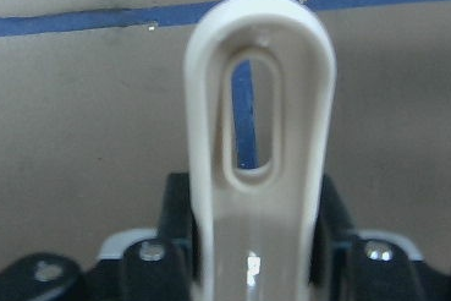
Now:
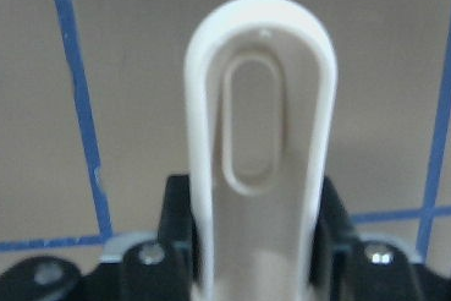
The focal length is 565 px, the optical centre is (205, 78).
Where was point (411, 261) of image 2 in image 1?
on the gripper
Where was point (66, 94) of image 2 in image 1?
hidden
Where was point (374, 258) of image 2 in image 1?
on the gripper
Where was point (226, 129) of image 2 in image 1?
moved
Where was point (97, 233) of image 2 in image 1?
out of view
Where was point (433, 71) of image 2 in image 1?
out of view
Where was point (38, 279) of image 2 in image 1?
on the gripper
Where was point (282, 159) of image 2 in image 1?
moved
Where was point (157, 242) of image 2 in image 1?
on the gripper
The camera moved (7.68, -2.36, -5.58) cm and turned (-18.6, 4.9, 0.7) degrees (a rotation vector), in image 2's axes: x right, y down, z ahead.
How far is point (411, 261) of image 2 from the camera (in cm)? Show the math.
Same point in image 1: it moves with the camera, so can't triangulate
Depth ~ 10.8 cm
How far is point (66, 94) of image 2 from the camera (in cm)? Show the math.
Same point in image 1: hidden, so can't triangulate
Depth ~ 34.9 cm
